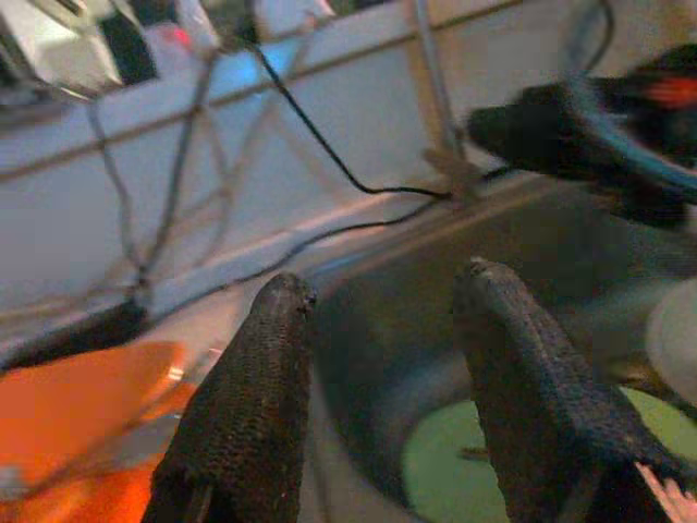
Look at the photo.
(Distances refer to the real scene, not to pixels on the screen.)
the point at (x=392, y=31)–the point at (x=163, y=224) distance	33 centimeters
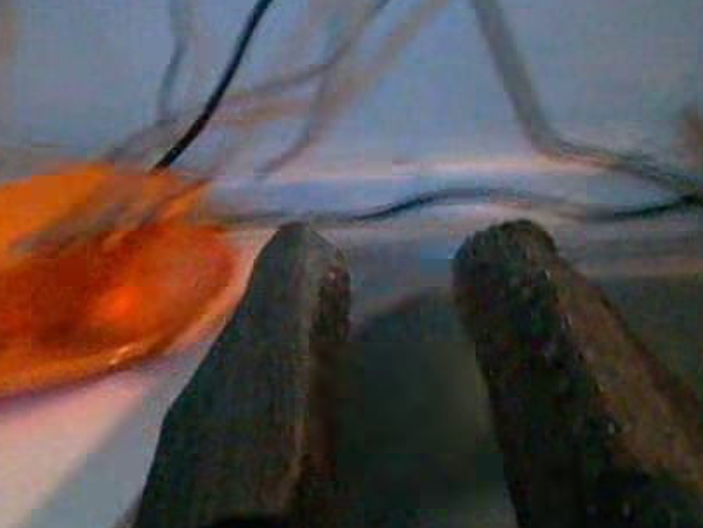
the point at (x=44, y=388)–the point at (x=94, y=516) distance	10 centimeters
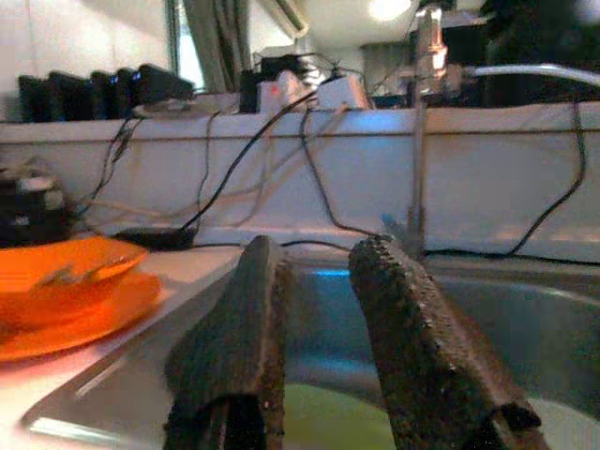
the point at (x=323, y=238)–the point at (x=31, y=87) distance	72 centimeters
